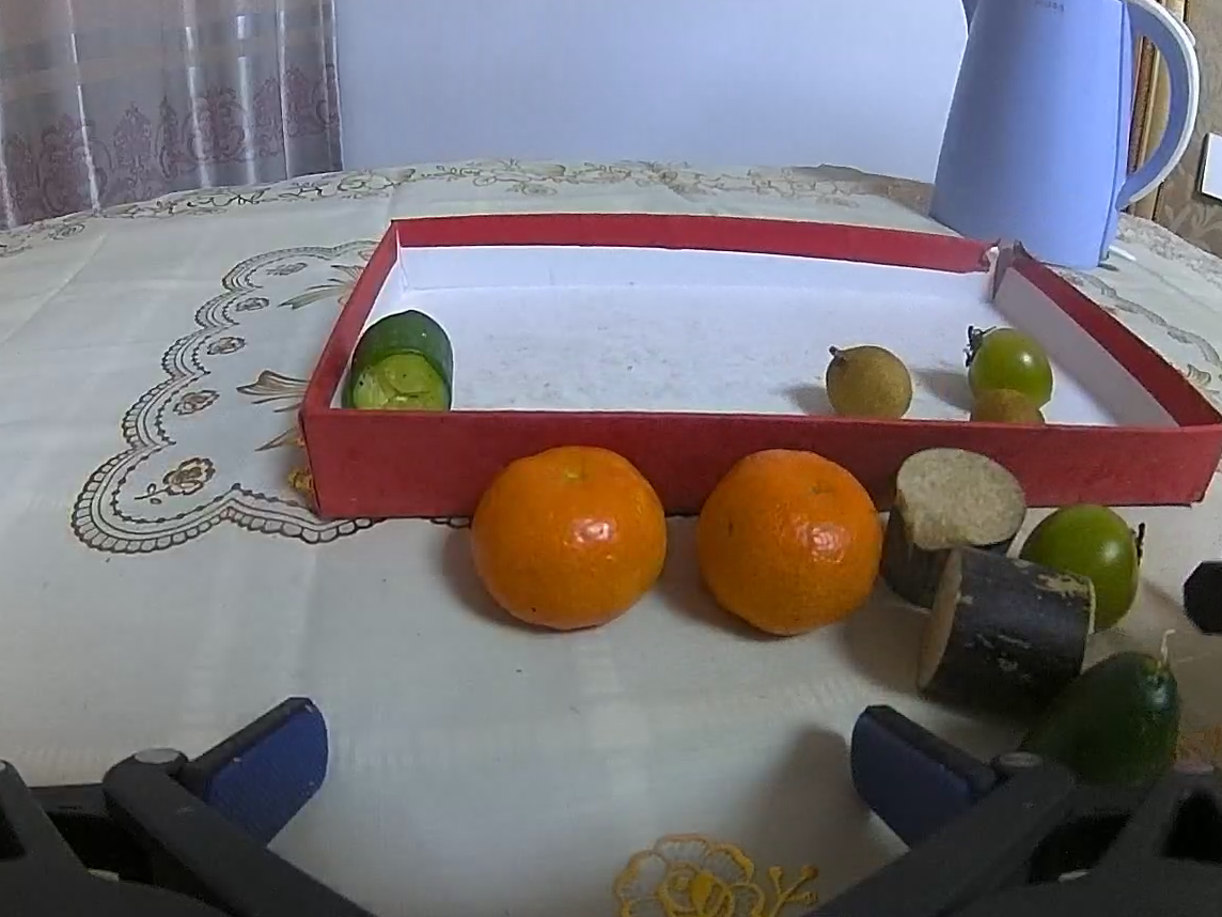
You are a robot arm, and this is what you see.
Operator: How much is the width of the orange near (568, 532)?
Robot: 4 cm
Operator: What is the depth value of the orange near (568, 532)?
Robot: 17 cm
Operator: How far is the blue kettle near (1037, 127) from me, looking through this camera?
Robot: 47 cm
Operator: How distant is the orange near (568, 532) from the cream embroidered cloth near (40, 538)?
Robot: 17 cm
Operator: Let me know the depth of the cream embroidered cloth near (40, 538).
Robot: 20 cm
